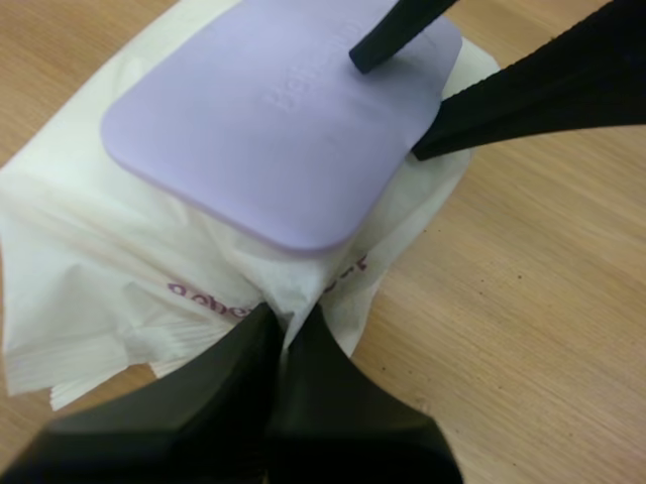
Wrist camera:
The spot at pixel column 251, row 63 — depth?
about 10.5 cm
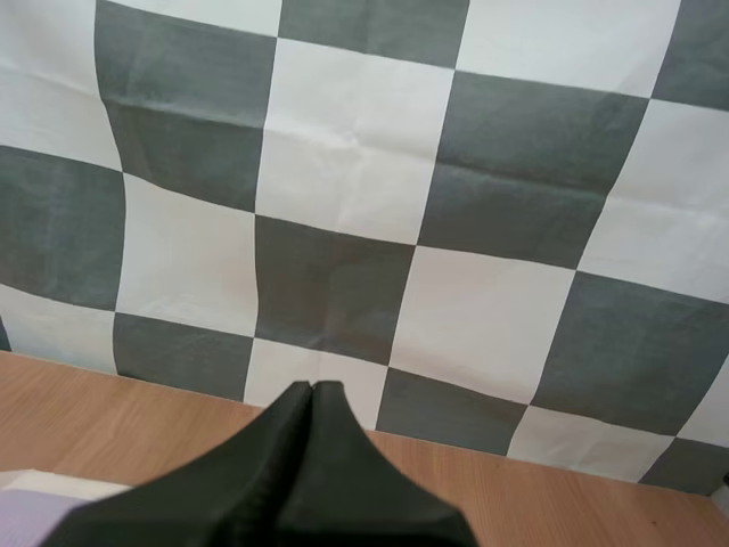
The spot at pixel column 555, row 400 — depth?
about 47.2 cm
